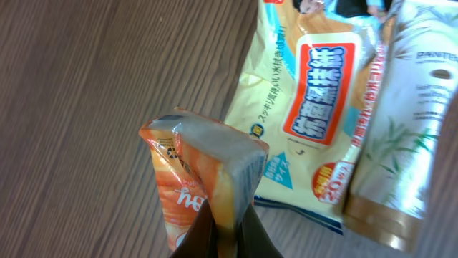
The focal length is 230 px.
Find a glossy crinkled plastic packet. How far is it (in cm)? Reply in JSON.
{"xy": [303, 104], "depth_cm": 20.9}
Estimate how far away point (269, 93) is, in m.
0.21
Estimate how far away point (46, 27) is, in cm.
27.9
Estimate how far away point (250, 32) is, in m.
0.24
